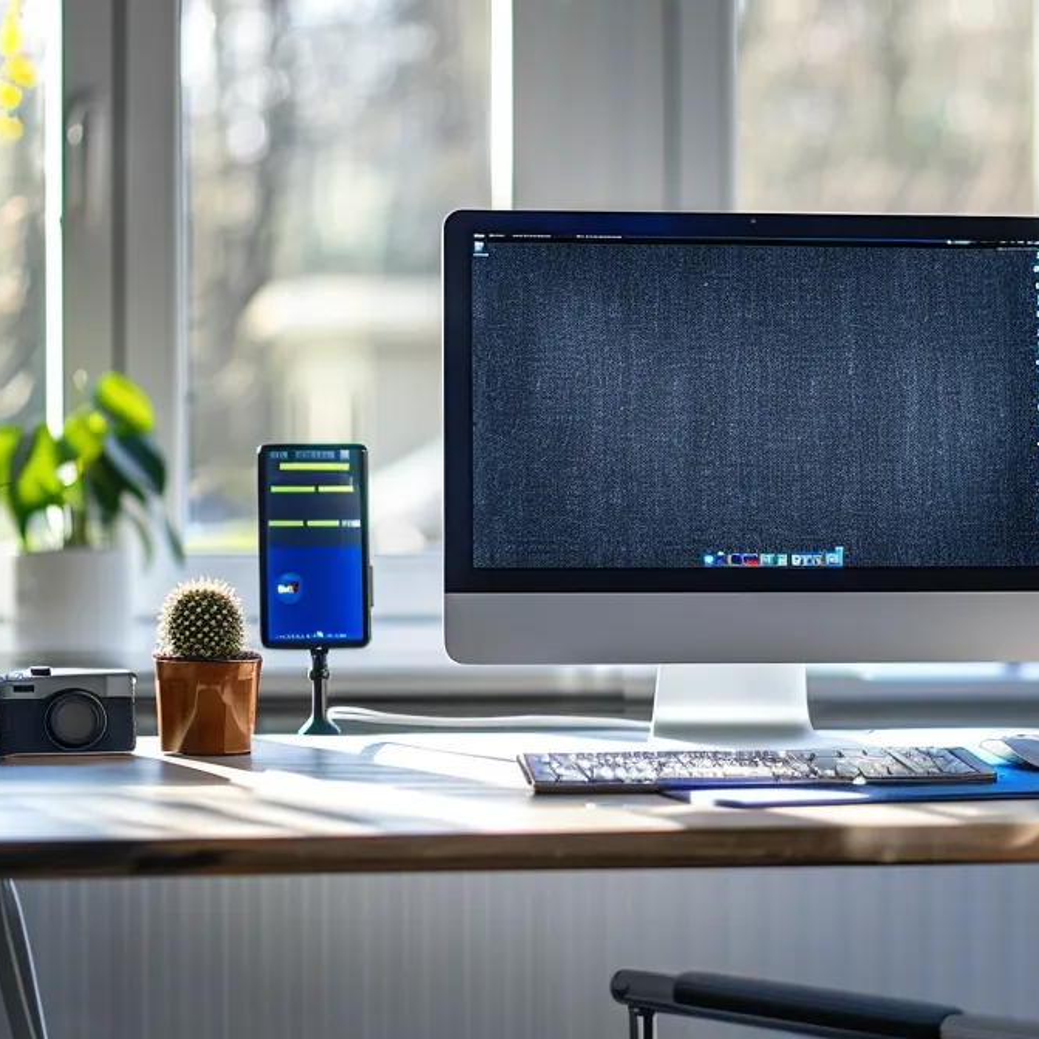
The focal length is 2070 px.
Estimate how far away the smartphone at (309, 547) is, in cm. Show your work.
Edges: (309, 443), (311, 650)
Real size across the view ≈ 19.6 cm
Size in pixels = √((311 - 309)² + (650 - 443)²) = 207 px
Depth = focal length × real size / size in pixels = 2070 × 19.6 / 207 = 196.0 cm
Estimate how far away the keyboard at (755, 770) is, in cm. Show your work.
Edges: (521, 773), (986, 761)
Real size across the view ≈ 36.4 cm
Size in pixels = √((986 - 521)² + (773 - 761)²) = 465 px
Depth = focal length × real size / size in pixels = 2070 × 36.4 / 465 = 162.0 cm
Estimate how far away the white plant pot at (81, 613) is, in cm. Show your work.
Edges: (14, 606), (134, 606)
Real size across the view ≈ 14.3 cm
Size in pixels = 134 - 14 = 120 px
Depth = focal length × real size / size in pixels = 2070 × 14.3 / 120 = 246.7 cm
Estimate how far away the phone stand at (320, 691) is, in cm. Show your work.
Edges: (319, 646), (319, 736)
Real size across the view ≈ 8.7 cm
Size in pixels = 736 - 646 = 90 px
Depth = focal length × real size / size in pixels = 2070 × 8.7 / 90 = 200.1 cm
